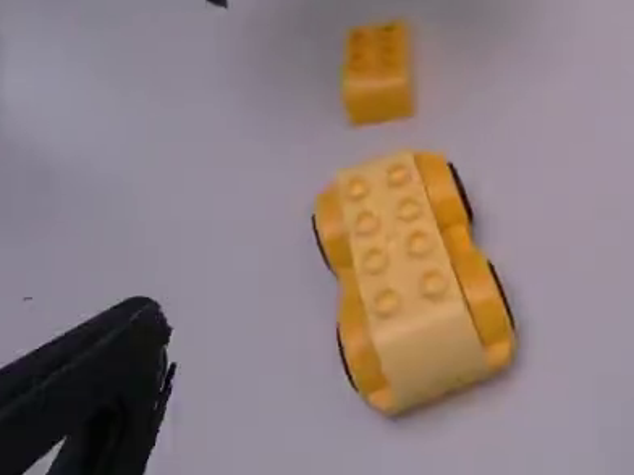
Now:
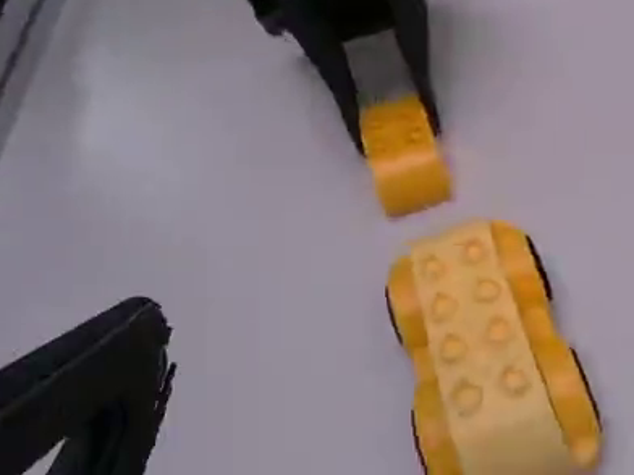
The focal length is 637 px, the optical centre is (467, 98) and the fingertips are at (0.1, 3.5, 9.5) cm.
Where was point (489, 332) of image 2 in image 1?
[410, 244]
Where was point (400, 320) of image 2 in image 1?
[326, 243]
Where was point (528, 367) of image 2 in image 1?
[446, 276]
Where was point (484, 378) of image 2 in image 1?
[404, 285]
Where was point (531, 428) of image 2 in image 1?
[448, 329]
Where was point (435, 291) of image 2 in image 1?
[360, 209]
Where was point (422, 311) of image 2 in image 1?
[347, 228]
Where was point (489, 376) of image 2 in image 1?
[410, 283]
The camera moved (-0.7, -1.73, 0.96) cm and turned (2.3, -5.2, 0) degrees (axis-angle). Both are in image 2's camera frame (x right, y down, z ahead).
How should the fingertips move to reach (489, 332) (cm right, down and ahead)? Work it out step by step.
Same point in image 1: (410, 244)
Lens distortion: small
Corrected for the turn = (410, 244) rotated by (-2.3, 5.2, 0) degrees = (468, 271)
Parallax in y = 271 - 332 = -61 px
Pixels from centre = 271 - 98 = 173 px
Depth = (focal length × move down - pixels from centre × move ahead) / parallax = (637 × (-1.73) - 173 × 0.96) / (-61) = (-1102.01 - 166.08) / (-61) = -1268.09 / (-61) = 20.8 cm
Right of the camera = (x - centre x) × depth / focal length = (489 - 467) × 20.8 / 637 = 0.7 cm
Down from the camera = (y - centre y) × depth / focal length = (332 - 98) × 20.8 / 637 = 7.6 cm
Offset = (right, down, depth) - fingertips = (0.7, 7.6, 20.8) - (0.1, 3.5, 9.5) = (0.6, 4.1, 11.3) cm
Between the fingers? no
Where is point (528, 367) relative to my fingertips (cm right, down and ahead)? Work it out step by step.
Same point in image 1: (446, 276)
Lens distortion: small
Corrected for the turn = (446, 276) rotated by (-2.3, 5.2, 0) degrees = (504, 304)
Parallax in y = 304 - 367 = -63 px
Pixels from centre = 304 - 98 = 206 px
Depth = (focal length × move down - pixels from centre × move ahead) / parallax = (637 × (-1.73) - 206 × 0.96) / (-63) = (-1102.01 - 197.76) / (-63) = -1299.77 / (-63) = 20.6 cm
Right of the camera = (x - centre x) × depth / focal length = (528 - 467) × 20.6 / 637 = 2.0 cm
Down from the camera = (y - centre y) × depth / focal length = (367 - 98) × 20.6 / 637 = 8.7 cm
Offset = (right, down, depth) - fingertips = (2.0, 8.7, 20.6) - (0.1, 3.5, 9.5) = (1.9, 5.2, 11.1) cm
Between the fingers? no
